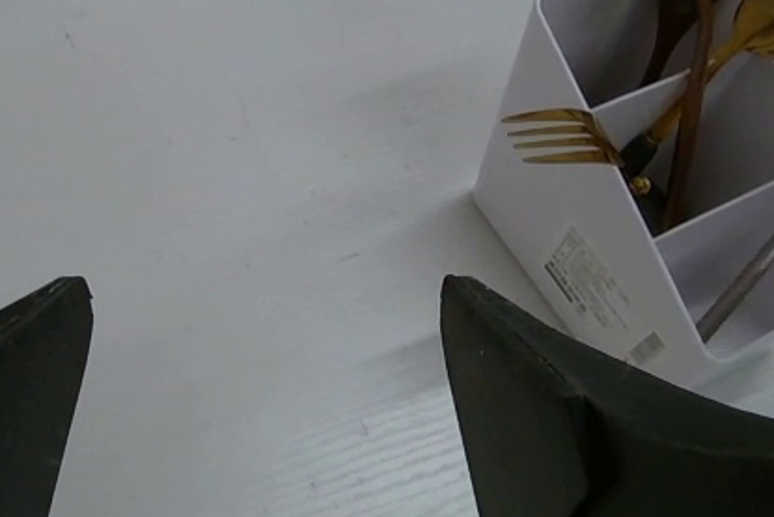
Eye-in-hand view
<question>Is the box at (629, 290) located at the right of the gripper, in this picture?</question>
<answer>yes</answer>
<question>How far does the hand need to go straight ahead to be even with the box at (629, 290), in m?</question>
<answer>0.079 meters.</answer>
